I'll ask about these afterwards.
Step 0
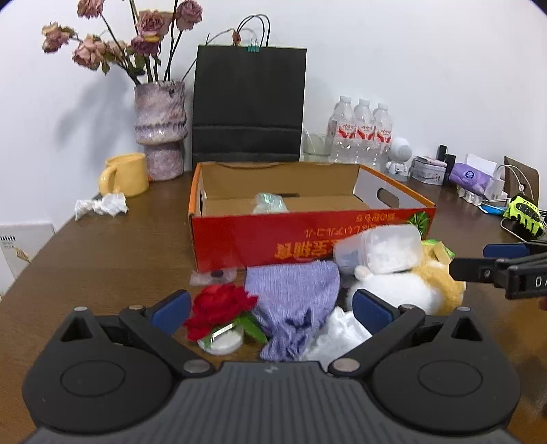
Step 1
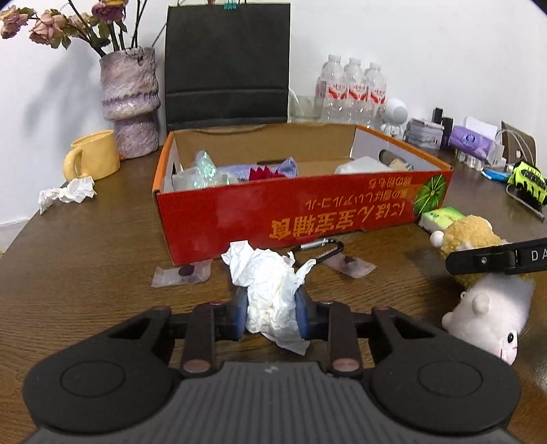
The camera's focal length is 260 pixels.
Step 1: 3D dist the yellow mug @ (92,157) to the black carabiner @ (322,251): 42.0 cm
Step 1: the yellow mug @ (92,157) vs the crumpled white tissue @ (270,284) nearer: the crumpled white tissue
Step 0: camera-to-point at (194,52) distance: 53.6 cm
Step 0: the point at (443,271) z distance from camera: 20.1 cm
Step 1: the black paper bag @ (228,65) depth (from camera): 43.1 cm
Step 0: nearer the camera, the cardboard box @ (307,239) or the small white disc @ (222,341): the small white disc
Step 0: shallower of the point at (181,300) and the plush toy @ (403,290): the point at (181,300)
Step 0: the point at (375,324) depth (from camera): 10.9 cm
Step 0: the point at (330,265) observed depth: 26.0 cm
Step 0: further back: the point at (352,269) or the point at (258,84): the point at (258,84)
